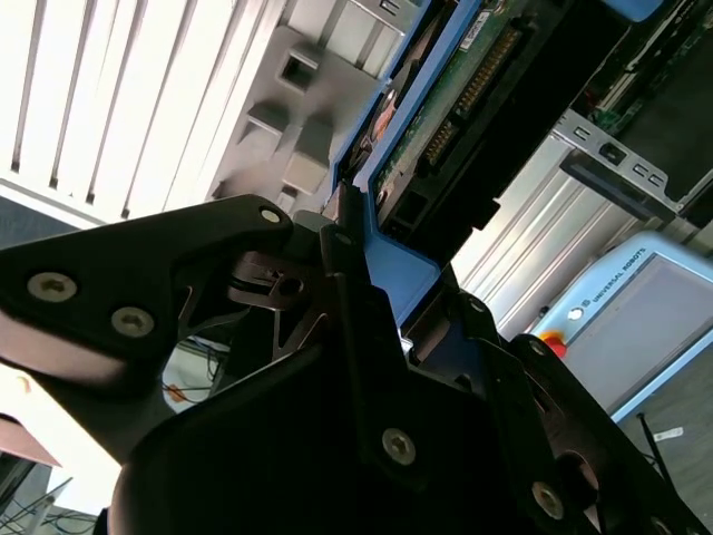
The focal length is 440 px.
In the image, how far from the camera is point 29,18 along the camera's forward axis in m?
0.40

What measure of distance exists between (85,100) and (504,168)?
465 mm

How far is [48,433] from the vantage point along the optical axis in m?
0.07

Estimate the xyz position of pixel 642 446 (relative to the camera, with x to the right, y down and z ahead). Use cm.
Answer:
(124.8, 78.8, 189.7)

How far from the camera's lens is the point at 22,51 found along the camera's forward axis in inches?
16.36

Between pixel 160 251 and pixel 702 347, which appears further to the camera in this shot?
pixel 702 347

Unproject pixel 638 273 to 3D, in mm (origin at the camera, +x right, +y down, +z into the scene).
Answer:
(325, 10, 500)

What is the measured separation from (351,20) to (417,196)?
342 mm

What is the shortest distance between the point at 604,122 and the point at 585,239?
0.467 feet

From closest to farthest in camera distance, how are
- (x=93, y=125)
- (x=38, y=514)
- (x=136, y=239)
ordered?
(x=136, y=239), (x=93, y=125), (x=38, y=514)

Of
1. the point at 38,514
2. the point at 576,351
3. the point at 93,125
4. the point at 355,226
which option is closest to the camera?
the point at 355,226

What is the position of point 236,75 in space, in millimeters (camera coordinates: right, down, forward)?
(-115, -185, 428)

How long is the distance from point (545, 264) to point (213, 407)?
53.5 centimetres

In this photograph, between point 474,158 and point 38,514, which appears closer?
point 474,158

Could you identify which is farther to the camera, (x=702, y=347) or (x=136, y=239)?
(x=702, y=347)

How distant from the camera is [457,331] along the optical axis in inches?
4.59

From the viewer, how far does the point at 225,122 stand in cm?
45.0

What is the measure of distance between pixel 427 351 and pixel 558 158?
16.48 inches

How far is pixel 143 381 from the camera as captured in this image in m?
0.07

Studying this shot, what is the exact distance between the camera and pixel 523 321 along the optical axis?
0.58 metres

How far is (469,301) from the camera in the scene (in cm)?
12.8

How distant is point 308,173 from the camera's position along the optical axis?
12.92 inches

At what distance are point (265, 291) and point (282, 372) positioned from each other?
3.5 centimetres
